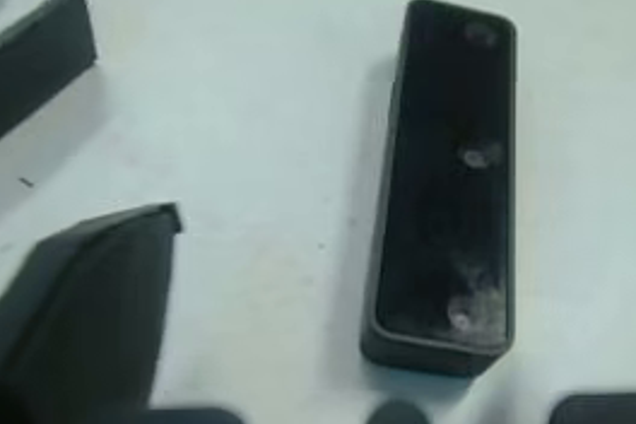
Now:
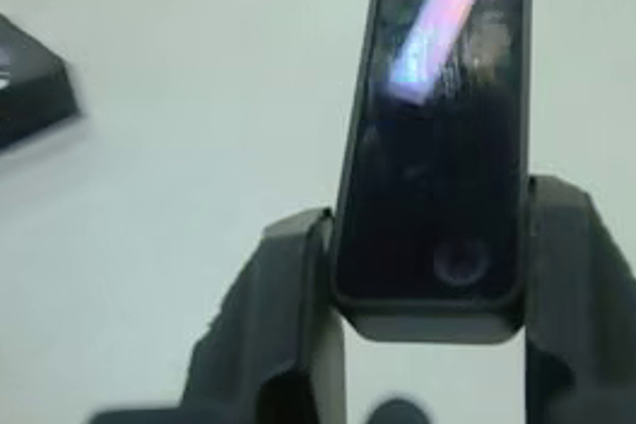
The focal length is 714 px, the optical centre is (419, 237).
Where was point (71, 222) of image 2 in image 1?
out of view
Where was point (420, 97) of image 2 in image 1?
out of view
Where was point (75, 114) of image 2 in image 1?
out of view
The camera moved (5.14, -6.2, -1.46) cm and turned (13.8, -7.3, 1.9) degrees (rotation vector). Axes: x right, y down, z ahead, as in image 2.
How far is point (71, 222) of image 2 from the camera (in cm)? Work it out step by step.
In image 1: out of view, so can't triangulate
Estimated depth ≈ 25.3 cm
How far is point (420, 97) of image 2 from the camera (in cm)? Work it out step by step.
In image 1: out of view, so can't triangulate
Estimated depth ≈ 11.1 cm
